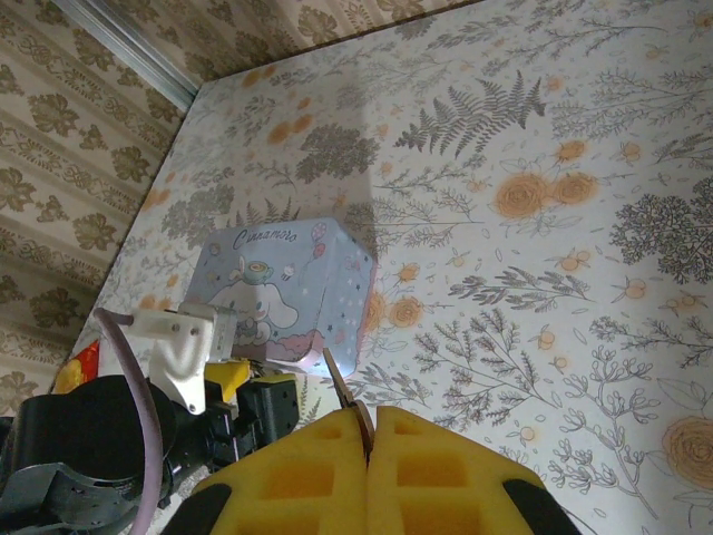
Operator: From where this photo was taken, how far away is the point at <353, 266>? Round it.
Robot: 15 inches
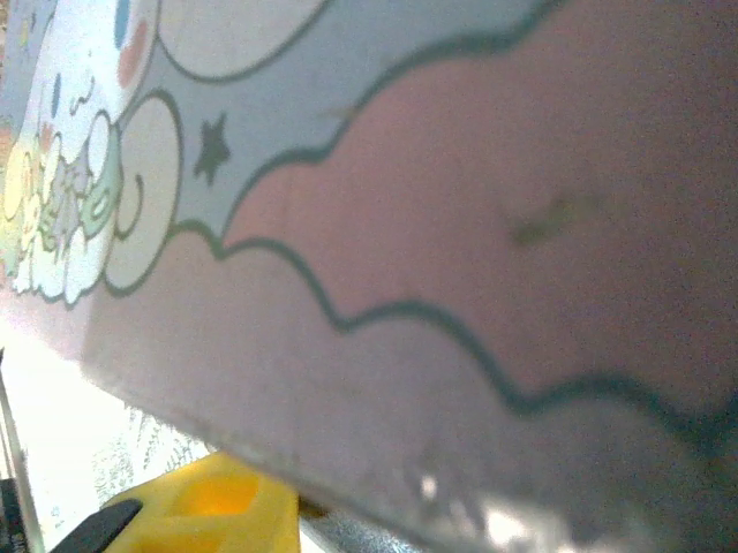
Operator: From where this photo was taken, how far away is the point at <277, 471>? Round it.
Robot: 3 inches
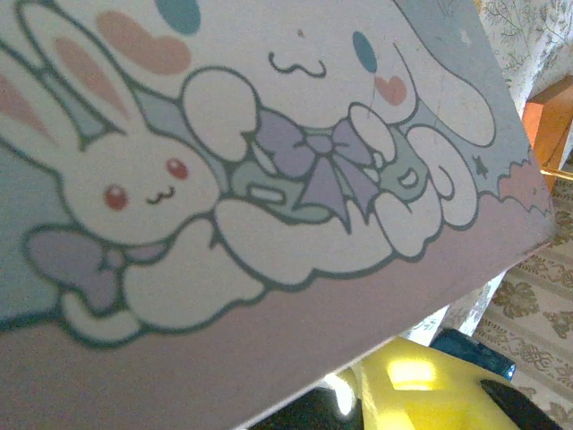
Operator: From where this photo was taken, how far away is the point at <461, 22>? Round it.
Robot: 4 inches
